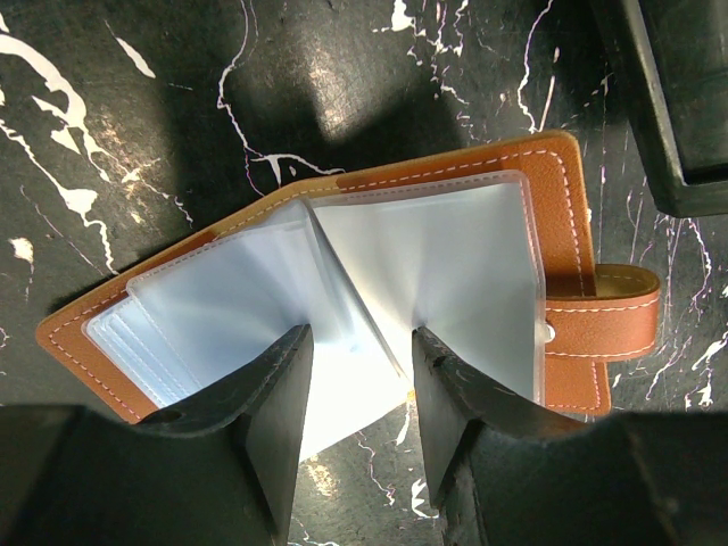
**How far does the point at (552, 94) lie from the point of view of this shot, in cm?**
14.0 cm.

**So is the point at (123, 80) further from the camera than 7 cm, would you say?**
Yes.

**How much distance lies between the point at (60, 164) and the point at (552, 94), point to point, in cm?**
14.3 cm.

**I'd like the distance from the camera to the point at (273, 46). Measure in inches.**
4.4 in.

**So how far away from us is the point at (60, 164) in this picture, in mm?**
111 mm.

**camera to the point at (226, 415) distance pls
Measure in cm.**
7.2 cm.

